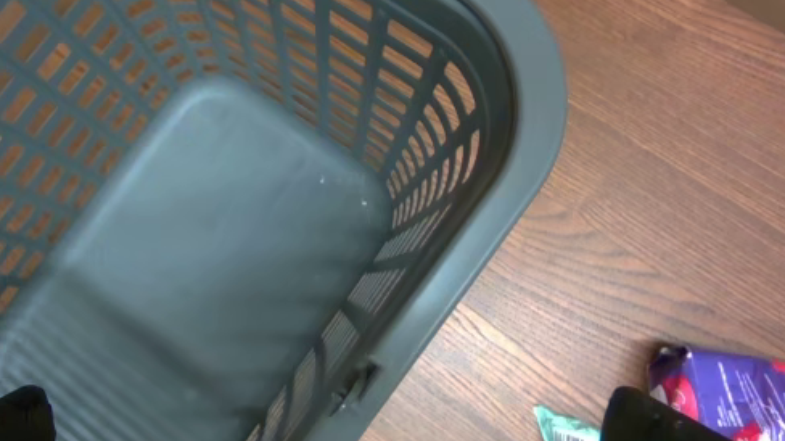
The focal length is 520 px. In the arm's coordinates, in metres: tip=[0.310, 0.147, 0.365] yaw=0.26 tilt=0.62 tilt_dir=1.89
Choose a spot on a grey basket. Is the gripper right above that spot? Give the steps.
Grey basket: pixel (291, 95)
Going straight down, the gripper lands at: (331, 338)
Offset right in the picture ≈ -0.034 m
Offset up in the picture ≈ 0.196 m
Picture right, in the arm's axes = (cos(yaw), sin(yaw)) = (cos(0.26), sin(0.26)) = (0.966, 0.257)
Picture up, in the arm's axes = (-sin(yaw), cos(yaw)) = (-0.257, 0.966)
Move = offset right · picture right + offset up · picture up = -0.034 · (0.966, 0.257) + 0.196 · (-0.257, 0.966) = (-0.083, 0.181) m
Target = tip + move = (0.310, 0.147) + (-0.083, 0.181) = (0.227, 0.328) m
Length of the move = √((-0.083)² + 0.181²) = 0.199 m
Lined up (within 0.02 m)? 0.199 ≥ 0.02, so no
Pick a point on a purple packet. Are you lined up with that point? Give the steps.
Purple packet: pixel (756, 398)
Going straight down, the gripper lands at: (331, 338)
Offset right in the picture ≈ 0.314 m
Offset up in the picture ≈ -0.039 m
Picture right, in the arm's axes = (cos(yaw), sin(yaw)) = (cos(0.26), sin(0.26)) = (0.966, 0.257)
Picture up, in the arm's axes = (-sin(yaw), cos(yaw)) = (-0.257, 0.966)
Move = offset right · picture right + offset up · picture up = 0.314 · (0.966, 0.257) + (-0.039) · (-0.257, 0.966) = (0.313, 0.043) m
Target = tip + move = (0.310, 0.147) + (0.313, 0.043) = (0.623, 0.190) m
Length of the move = √(0.313² + 0.043²) = 0.316 m
Lined up (within 0.02 m)? 0.316 ≥ 0.02, so no
